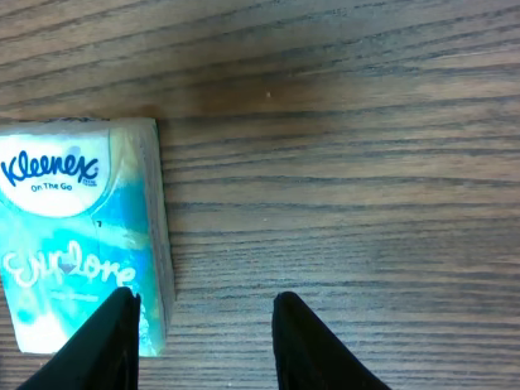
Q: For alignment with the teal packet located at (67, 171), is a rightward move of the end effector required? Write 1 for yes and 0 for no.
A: 0
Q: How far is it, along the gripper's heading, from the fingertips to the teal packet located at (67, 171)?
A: around 3.2 cm
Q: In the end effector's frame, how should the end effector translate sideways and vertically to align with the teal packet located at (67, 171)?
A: left by 4.3 cm, then up by 2.0 cm
